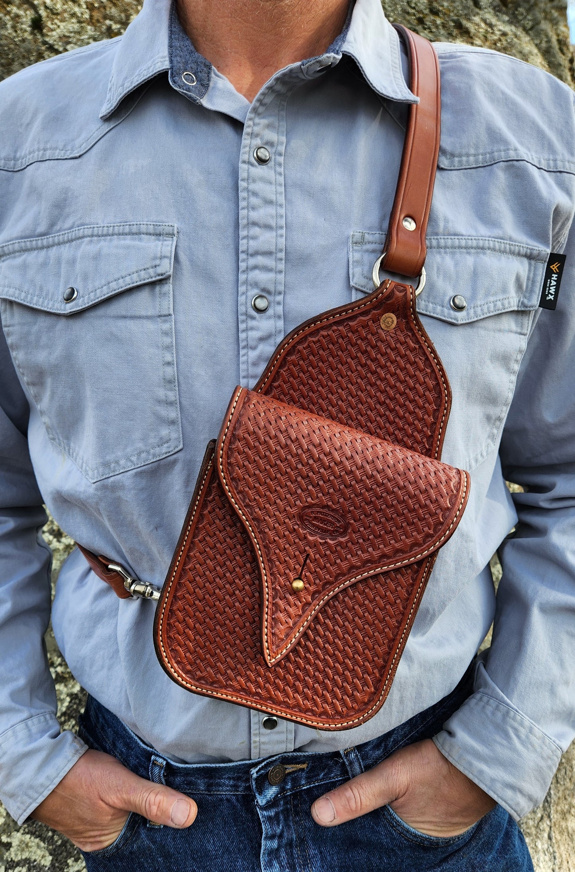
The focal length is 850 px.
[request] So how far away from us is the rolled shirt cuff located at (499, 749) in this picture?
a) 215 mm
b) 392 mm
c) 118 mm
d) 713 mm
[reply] d
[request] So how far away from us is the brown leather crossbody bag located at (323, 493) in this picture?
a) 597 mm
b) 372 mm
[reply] a
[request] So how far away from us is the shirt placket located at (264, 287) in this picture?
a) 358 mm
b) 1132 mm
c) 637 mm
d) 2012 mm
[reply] c
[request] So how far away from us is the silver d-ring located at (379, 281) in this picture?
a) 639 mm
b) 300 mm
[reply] a
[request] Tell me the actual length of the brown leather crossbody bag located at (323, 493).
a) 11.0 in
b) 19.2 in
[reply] b
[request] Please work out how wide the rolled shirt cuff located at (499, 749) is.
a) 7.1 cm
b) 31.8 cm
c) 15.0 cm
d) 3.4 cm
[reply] a
